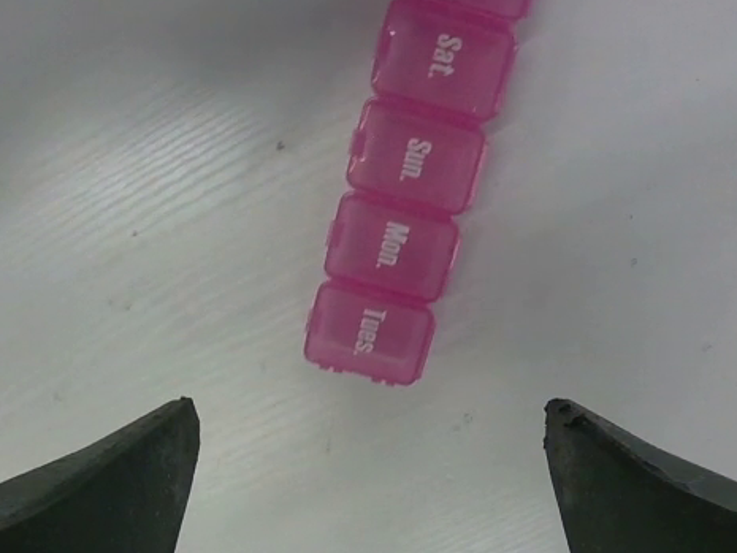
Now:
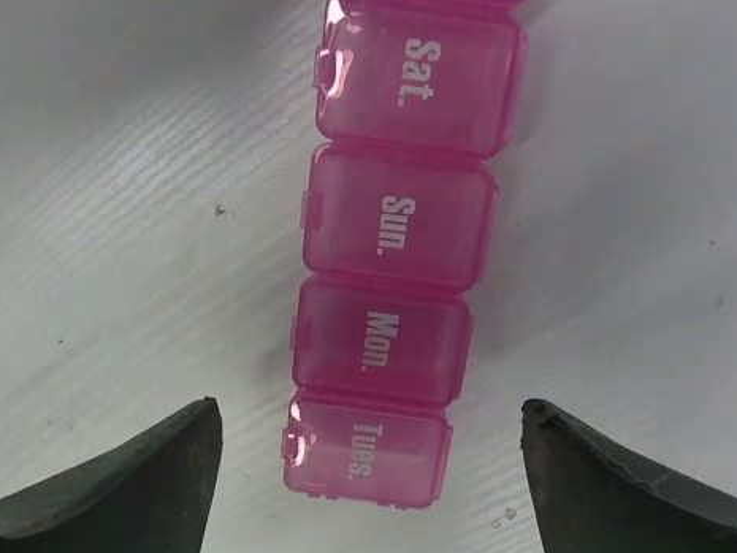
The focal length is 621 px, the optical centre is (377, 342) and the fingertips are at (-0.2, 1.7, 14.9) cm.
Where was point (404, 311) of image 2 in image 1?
[413, 224]
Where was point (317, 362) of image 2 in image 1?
[343, 258]
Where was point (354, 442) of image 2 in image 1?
[362, 324]
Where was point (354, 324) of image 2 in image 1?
[375, 230]
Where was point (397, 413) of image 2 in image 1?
[397, 304]
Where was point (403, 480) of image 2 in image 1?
[395, 361]
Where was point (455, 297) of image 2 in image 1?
[450, 218]
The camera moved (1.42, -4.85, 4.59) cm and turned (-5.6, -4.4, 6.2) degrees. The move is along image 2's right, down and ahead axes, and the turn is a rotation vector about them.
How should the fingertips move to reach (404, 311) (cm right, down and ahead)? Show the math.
In image 1: (413, 224)
Lens distortion: small
Without the rotation = (413, 224) rotated by (5.6, 4.4, -6.2) degrees = (446, 153)
Disparity in y = 153 − 311 = -158 px
Pixels from centre = 153 − 342 = -189 px
Depth = (focal length × move down − pixels from centre × move ahead) / disparity = (621 × (-4.85) − (-189) × 4.59) / (-158) = (-3011.85 − (-867.51)) / (-158) = -2144.34 / (-158) = 13.6 cm
Right of the camera = (x − centre x) × depth / focal length = (404 − 377) × 13.6 / 621 = 0.6 cm
Down from the camera = (y − centre y) × depth / focal length = (311 − 342) × 13.6 / 621 = -0.7 cm
Offset = (right, down, depth) − fingertips = (0.6, -0.7, 13.6) − (-0.2, 1.7, 14.9) = (0.8, -2.4, -1.3) cm
Between the fingers? no
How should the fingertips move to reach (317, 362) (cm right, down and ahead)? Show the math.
In image 1: (343, 258)
Lens distortion: small
Without the rotation = (343, 258) rotated by (5.6, 4.4, -6.2) degrees = (378, 197)
Disparity in y = 197 − 362 = -165 px
Pixels from centre = 197 − 342 = -145 px
Depth = (focal length × move down − pixels from centre × move ahead) / disparity = (621 × (-4.85) − (-145) × 4.59) / (-165) = (-3011.85 − (-665.55)) / (-165) = -2346.3 / (-165) = 14.2 cm
Right of the camera = (x − centre x) × depth / focal length = (317 − 377) × 14.2 / 621 = -1.4 cm
Down from the camera = (y − centre y) × depth / focal length = (362 − 342) × 14.2 / 621 = 0.5 cm
Offset = (right, down, depth) − fingertips = (-1.4, 0.5, 14.2) − (-0.2, 1.7, 14.9) = (-1.2, -1.2, -0.7) cm
Between the fingers? maybe
